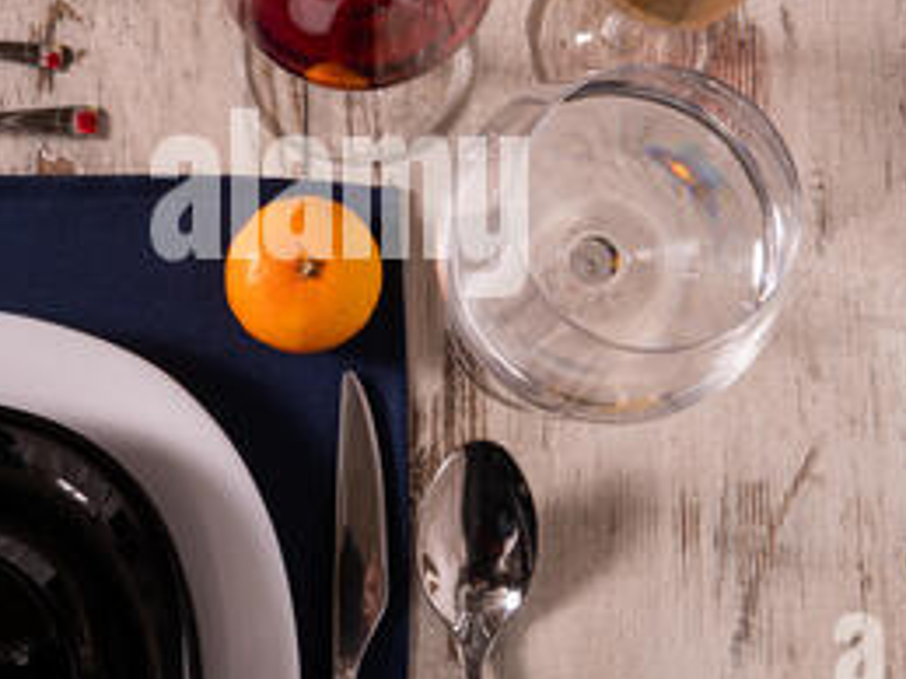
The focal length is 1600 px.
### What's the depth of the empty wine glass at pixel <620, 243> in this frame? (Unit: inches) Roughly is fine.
about 21 in

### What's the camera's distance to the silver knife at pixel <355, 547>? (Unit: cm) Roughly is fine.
about 52 cm

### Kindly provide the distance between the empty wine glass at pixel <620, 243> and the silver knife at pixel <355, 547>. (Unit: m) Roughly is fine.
about 0.14 m

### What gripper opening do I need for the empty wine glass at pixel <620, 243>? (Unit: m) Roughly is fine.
about 0.12 m

